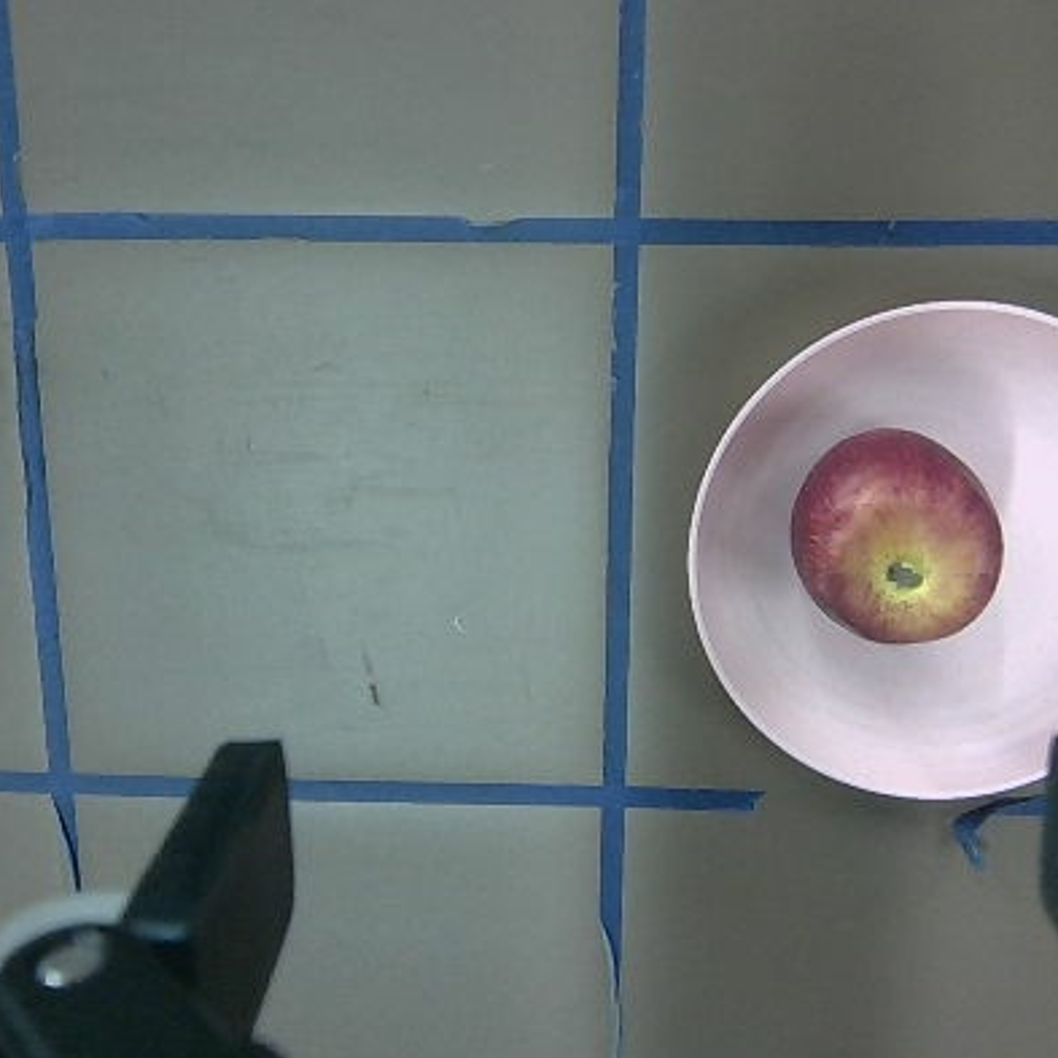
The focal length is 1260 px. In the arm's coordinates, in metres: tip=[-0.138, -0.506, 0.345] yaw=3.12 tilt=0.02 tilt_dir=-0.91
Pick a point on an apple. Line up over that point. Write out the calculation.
Apple: pixel (895, 526)
Going straight down, the gripper lands at: (635, 395)
Offset right in the image: about 0.088 m
Offset up in the image: about -0.036 m
Image right, in the arm's axes = (cos(yaw), sin(yaw)) = (cos(3.12), sin(3.12)) = (-1.000, 0.022)
Image up, in the arm's axes = (-sin(yaw), cos(yaw)) = (-0.022, -1.000)
Move = offset right * image right + offset up * image up = 0.088 * (-1.000, 0.022) + (-0.036) * (-0.022, -1.000) = (-0.087, 0.038) m
New position = tip + move = (-0.138, -0.506) + (-0.087, 0.038) = (-0.225, -0.468) m
Length of the move = sqrt((-0.087)^2 + 0.038^2) = 0.095 m
Lined up already (within 0.02 m)? 0.095 >= 0.02, so no
